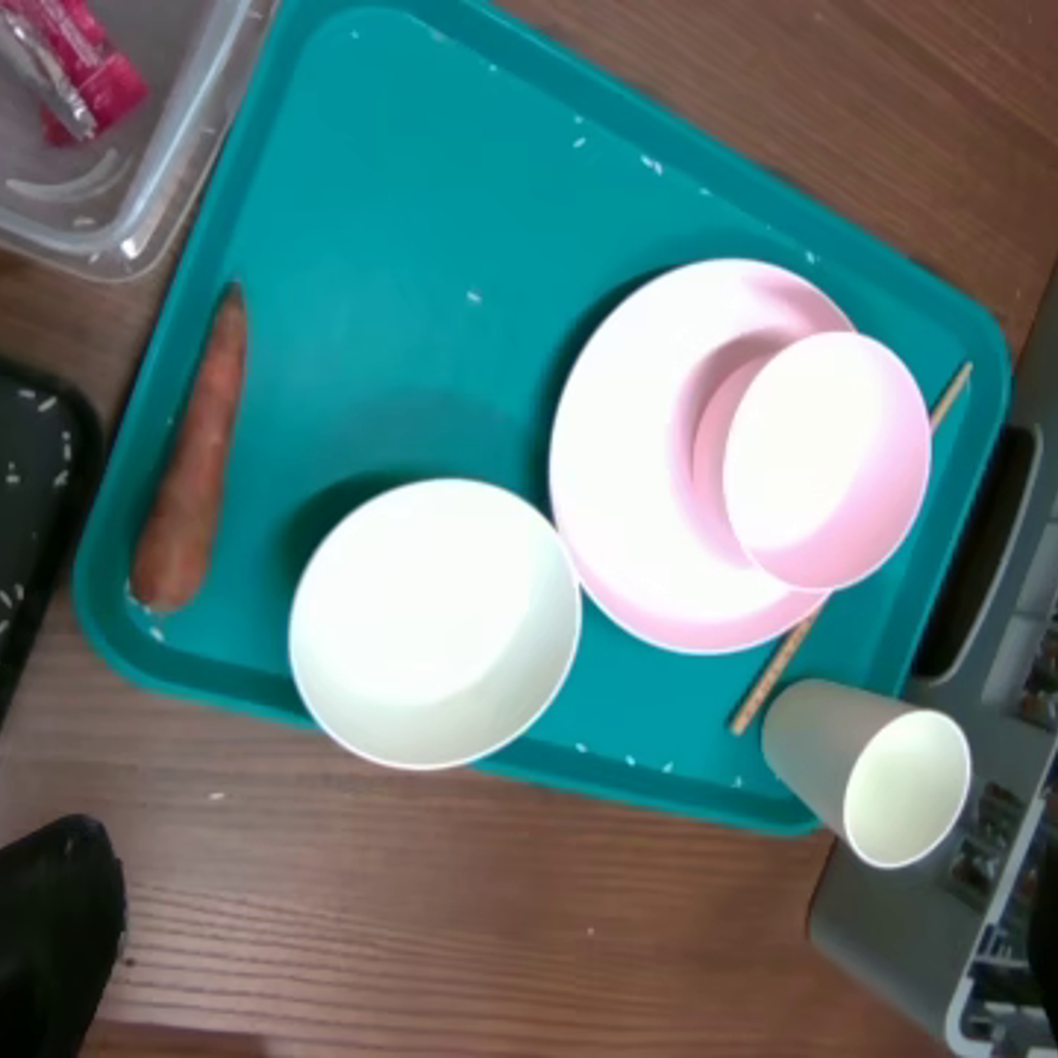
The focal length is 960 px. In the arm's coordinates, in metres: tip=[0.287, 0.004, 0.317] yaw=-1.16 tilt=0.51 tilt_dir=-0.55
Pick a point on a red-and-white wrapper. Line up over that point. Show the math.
Red-and-white wrapper: pixel (48, 54)
Going straight down, the gripper lands at: (246, 490)
Error right in the image ≈ -0.057 m
Error up in the image ≈ 0.147 m
Image right, in the arm's axes = (cos(yaw), sin(yaw)) = (cos(-1.16), sin(-1.16)) = (0.399, -0.917)
Image up, in the arm's axes = (-sin(yaw), cos(yaw)) = (0.917, 0.399)
Move = error right * image right + error up * image up = -0.057 * (0.399, -0.917) + 0.147 * (0.917, 0.399) = (0.112, 0.111) m
Goal = tip + move = (0.287, 0.004) + (0.112, 0.111) = (0.399, 0.115) m
Distance to move = sqrt(0.112^2 + 0.111^2) = 0.158 m
Lined up to begin with (within 0.02 m)? 0.158 >= 0.02, so no
